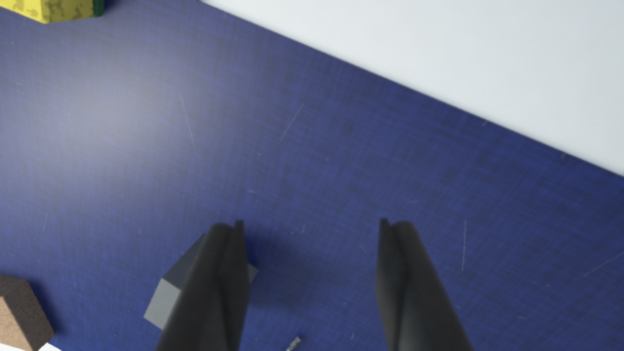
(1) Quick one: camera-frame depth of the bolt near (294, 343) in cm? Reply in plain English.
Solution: It's about 26 cm away.
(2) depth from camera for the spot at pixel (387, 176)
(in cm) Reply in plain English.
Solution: About 19 cm.
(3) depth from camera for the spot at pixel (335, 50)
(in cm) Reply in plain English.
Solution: About 17 cm from the camera.
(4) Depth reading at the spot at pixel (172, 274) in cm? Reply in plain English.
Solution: Around 21 cm.
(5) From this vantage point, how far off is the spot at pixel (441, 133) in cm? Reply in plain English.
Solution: It's roughly 17 cm from the lens.
